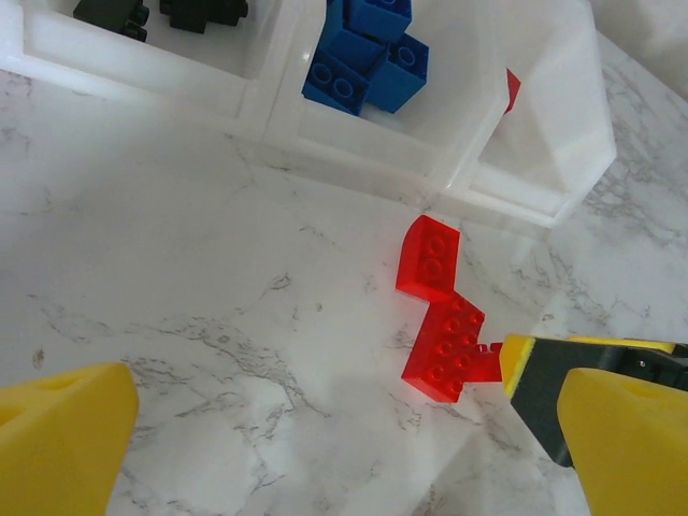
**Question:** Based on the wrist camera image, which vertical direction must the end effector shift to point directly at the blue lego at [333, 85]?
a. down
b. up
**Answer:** b

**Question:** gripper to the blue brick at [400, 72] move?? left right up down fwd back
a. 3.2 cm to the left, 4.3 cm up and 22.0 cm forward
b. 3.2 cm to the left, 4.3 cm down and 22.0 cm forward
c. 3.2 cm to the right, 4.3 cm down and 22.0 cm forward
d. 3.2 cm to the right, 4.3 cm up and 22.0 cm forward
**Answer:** d

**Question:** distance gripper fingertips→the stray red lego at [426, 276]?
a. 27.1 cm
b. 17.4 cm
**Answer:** b

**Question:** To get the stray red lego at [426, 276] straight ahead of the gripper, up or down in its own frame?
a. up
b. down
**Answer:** b

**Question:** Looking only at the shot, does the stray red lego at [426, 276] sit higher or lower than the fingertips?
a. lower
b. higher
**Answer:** b

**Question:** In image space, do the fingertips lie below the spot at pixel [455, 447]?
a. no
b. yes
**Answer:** a

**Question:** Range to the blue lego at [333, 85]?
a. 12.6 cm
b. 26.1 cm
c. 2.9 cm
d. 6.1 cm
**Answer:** b

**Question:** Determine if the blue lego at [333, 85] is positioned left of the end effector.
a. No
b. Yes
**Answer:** b

